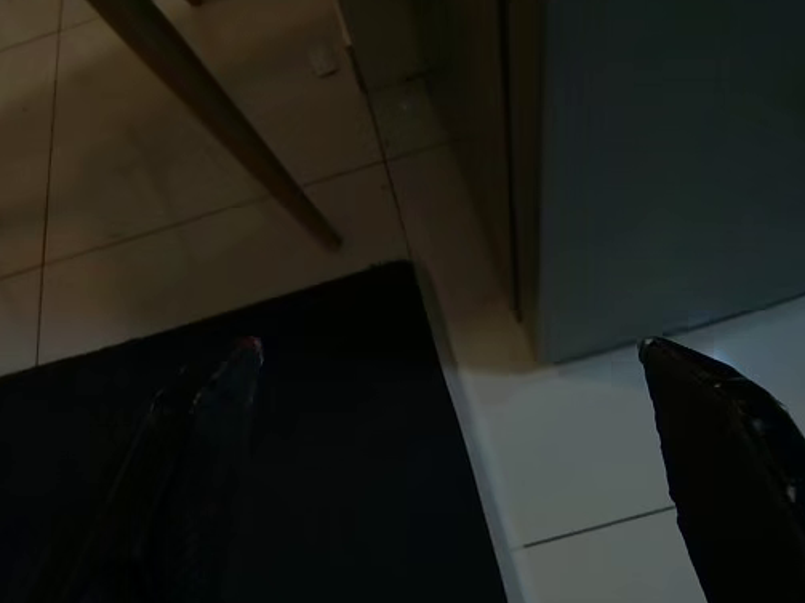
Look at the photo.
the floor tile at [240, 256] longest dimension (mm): 496
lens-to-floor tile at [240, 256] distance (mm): 880
